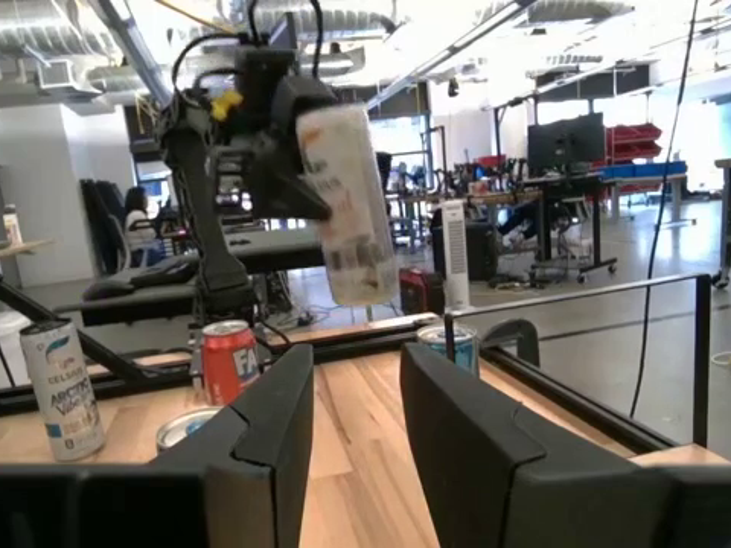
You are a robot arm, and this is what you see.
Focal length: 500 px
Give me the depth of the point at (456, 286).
Roughly 3.895 m.
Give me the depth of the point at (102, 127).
Roughly 5.105 m.
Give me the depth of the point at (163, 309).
Roughly 1.127 m.
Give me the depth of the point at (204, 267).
Roughly 0.704 m.
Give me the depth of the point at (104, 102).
Roughly 5.080 m.
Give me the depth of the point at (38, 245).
Roughly 2.790 m.
